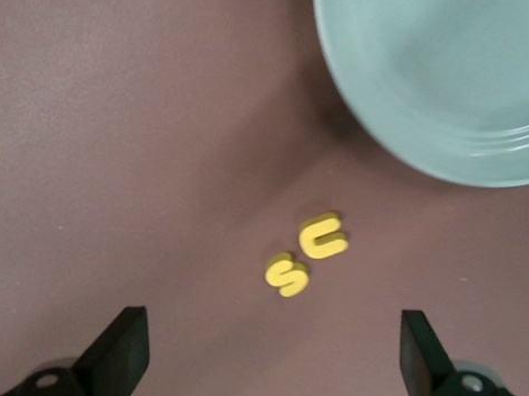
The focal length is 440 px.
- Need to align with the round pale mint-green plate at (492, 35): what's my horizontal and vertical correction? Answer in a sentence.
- Aligning the claw with the round pale mint-green plate in the tool frame takes 0.104 m right and 0.116 m up.
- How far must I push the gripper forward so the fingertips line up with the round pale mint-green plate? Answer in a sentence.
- Ignoring sideways offset, the round pale mint-green plate is ahead of the fingertips along the approach axis by 0.064 m.
